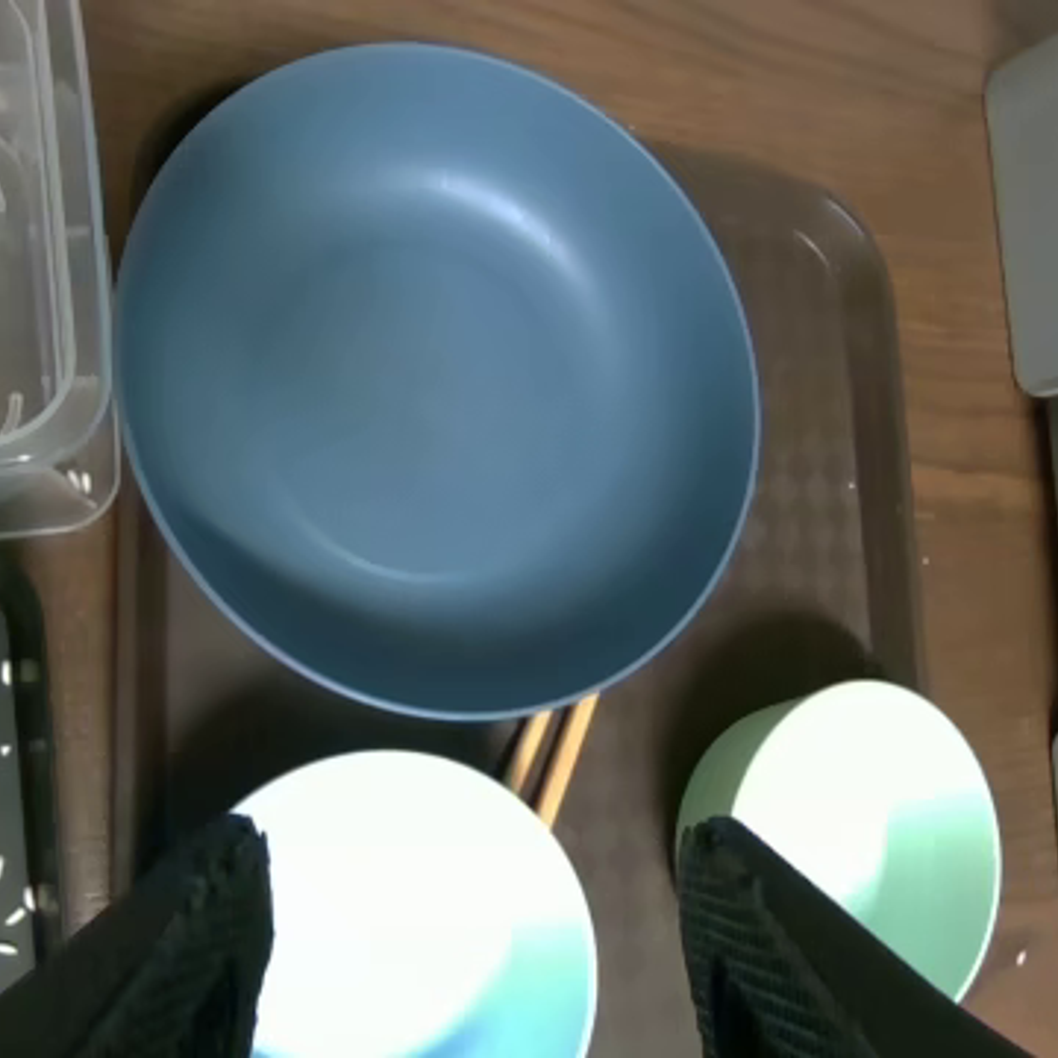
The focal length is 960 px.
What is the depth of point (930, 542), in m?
0.411
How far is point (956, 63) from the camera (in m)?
0.457
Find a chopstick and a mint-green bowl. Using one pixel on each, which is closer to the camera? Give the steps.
Chopstick: at (565, 750), depth: about 32.4 cm
Mint-green bowl: at (847, 777), depth: about 36.4 cm
Compare the depths: 32.4 < 36.4
Closer: chopstick
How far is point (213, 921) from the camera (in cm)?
7.5
